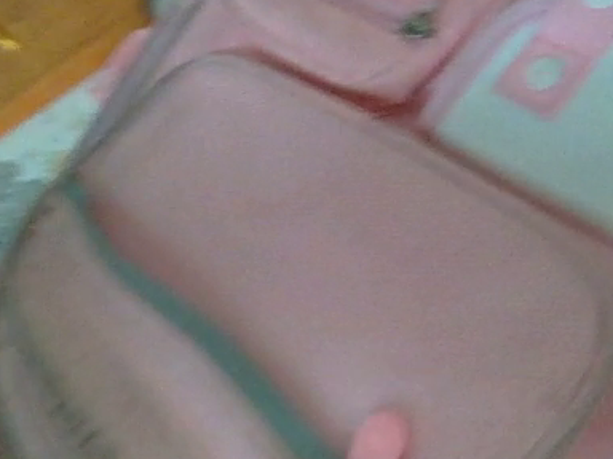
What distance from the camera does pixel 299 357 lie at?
198 millimetres

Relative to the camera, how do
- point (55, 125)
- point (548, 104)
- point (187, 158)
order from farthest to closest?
1. point (55, 125)
2. point (187, 158)
3. point (548, 104)

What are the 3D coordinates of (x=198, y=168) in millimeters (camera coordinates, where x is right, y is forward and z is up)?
(-45, 264, 25)

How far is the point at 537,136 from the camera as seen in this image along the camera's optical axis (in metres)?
0.202

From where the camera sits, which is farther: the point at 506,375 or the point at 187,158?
the point at 187,158

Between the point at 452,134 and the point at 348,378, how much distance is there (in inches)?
3.62

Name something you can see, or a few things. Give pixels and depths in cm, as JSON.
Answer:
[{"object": "student bag", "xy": [339, 247], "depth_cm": 21.2}]

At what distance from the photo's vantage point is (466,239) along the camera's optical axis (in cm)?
19.3

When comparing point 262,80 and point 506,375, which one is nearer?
point 506,375

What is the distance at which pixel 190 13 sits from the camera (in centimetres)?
31.7

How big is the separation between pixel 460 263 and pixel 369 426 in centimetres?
5.6

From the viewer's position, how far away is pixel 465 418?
6.53 inches

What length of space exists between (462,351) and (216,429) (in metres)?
0.080

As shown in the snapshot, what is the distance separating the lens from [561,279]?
176mm

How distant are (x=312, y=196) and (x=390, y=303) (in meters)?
0.055

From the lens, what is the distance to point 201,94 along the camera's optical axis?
283 millimetres

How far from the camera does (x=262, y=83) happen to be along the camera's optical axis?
269 millimetres

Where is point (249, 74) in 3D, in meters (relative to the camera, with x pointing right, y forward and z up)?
(-0.024, 0.275, 0.067)
